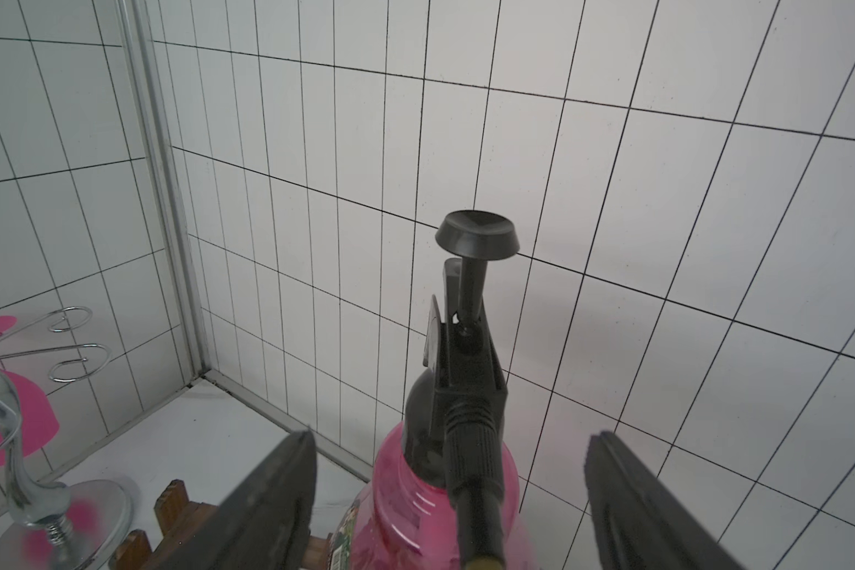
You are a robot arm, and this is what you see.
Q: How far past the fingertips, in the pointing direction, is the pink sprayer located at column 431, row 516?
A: 4.0cm
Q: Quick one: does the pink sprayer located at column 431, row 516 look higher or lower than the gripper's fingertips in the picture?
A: lower
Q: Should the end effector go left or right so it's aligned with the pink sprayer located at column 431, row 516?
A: left
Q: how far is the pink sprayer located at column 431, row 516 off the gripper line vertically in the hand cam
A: 9.9cm down
